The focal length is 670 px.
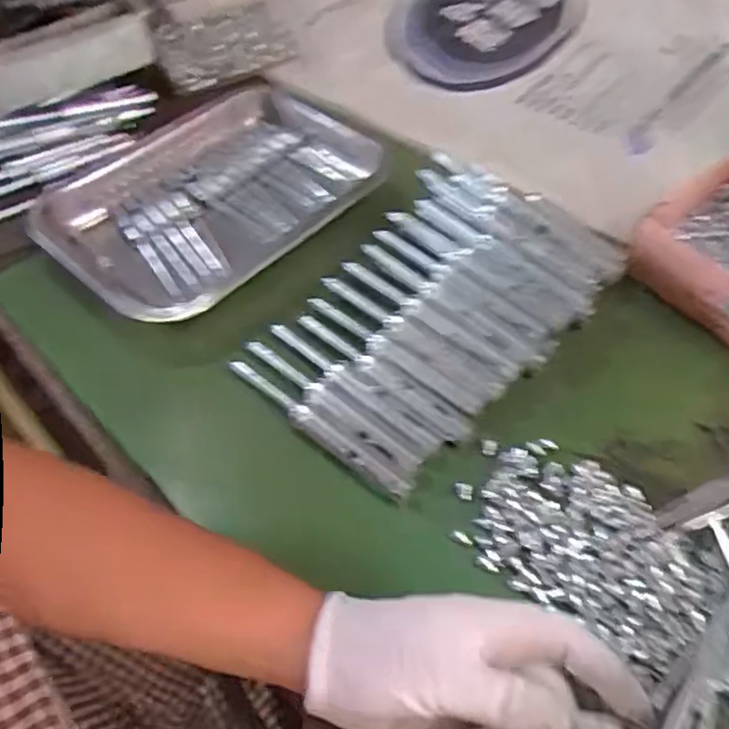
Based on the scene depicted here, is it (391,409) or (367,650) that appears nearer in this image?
(367,650)

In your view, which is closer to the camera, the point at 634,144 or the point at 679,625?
the point at 679,625

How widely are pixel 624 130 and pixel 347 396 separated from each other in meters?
0.382

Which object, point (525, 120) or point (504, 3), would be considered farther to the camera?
point (504, 3)

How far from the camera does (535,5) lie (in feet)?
2.406

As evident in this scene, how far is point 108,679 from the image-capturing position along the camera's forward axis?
492 millimetres

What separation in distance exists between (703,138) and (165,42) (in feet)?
1.675

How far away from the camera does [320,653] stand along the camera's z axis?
1.013 ft

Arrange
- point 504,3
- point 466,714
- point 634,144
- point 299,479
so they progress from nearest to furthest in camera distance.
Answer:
1. point 466,714
2. point 299,479
3. point 634,144
4. point 504,3

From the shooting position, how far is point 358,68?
0.682m

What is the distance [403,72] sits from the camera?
68.6cm

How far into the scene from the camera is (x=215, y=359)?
45.8 centimetres

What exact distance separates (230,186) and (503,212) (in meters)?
0.240

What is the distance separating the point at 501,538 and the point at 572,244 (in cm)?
20.5

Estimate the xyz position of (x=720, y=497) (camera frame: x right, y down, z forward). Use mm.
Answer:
(214, 80, 403)

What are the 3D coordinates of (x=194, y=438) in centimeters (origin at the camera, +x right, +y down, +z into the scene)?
(-10.9, 4.7, 43.2)

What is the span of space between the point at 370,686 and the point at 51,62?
1.940ft

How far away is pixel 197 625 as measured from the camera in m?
0.323

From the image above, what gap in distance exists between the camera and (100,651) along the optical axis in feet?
1.619

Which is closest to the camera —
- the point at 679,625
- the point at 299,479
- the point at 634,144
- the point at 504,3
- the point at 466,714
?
the point at 466,714

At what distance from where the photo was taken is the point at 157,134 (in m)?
0.620

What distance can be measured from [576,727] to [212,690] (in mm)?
312

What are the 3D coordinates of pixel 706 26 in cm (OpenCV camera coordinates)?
(35.4, -34.9, 69.3)
